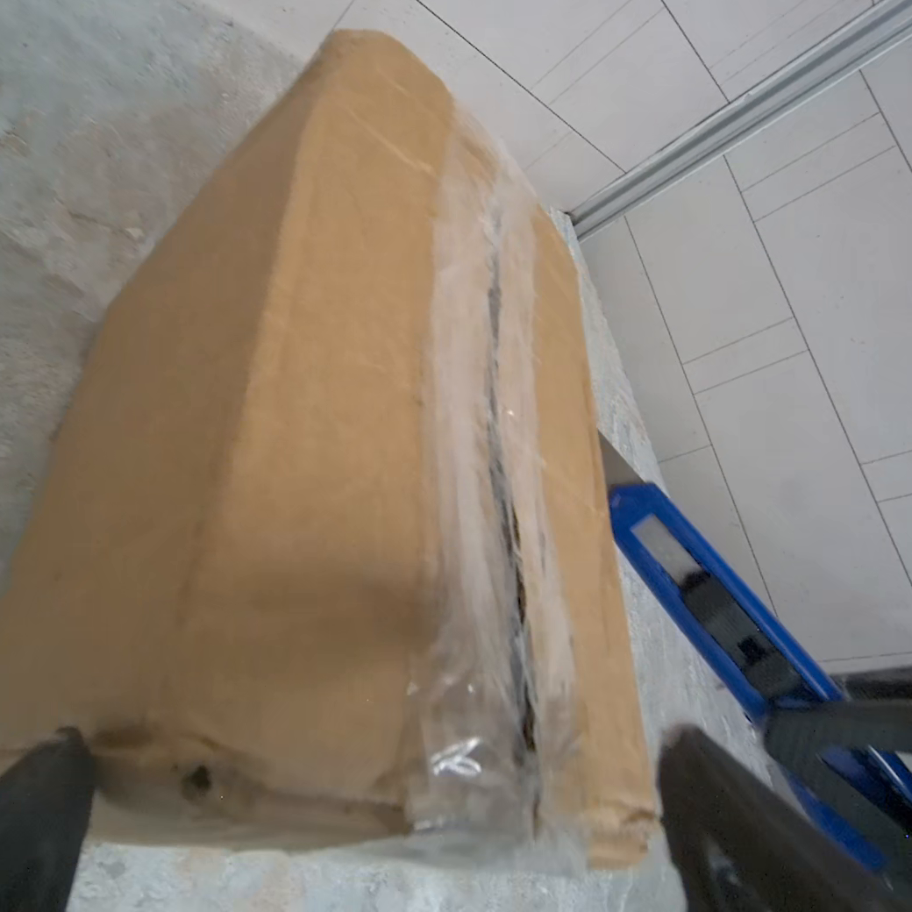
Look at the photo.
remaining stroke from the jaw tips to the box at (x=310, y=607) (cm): 1.1
